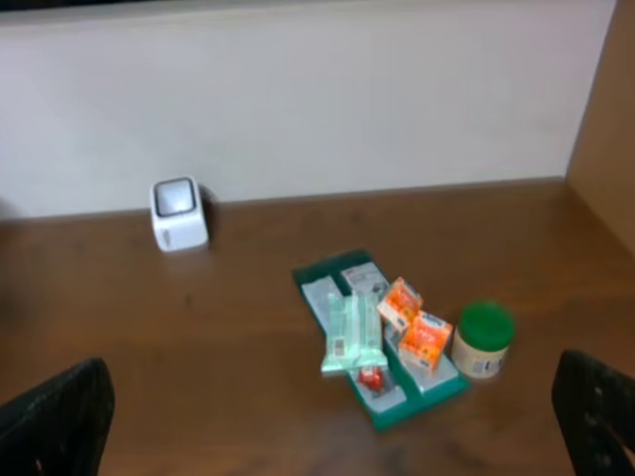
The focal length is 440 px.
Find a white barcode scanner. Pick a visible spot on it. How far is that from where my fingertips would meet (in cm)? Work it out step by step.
Where the fingertips would meet: pixel (323, 392), depth ~ 9.5 cm
White barcode scanner: pixel (174, 194), depth ~ 80.4 cm
Forward = object depth - fingertip depth = 80.4 - 9.5 = 70.9 cm
Right of the fingertips ~ -27.6 cm
Down from the fingertips ~ -10.2 cm
Distance = sqrt(forward**2 + right**2 + down**2) = sqrt(70.9**2 + (-27.6)**2 + (-10.2)**2) = 76.8 cm
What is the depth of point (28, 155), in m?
0.824
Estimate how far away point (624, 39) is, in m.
0.712
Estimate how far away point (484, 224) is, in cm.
81.3
